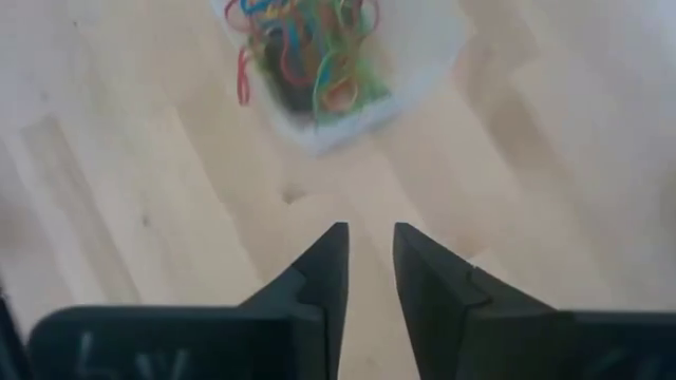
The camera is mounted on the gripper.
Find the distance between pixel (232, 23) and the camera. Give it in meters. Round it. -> 0.32 m
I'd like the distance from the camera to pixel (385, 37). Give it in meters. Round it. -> 0.32 m
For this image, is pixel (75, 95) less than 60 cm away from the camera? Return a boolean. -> True
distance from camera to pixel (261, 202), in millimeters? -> 292 mm
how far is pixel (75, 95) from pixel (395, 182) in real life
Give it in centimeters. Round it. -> 29 cm
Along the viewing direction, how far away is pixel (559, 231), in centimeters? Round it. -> 30 cm
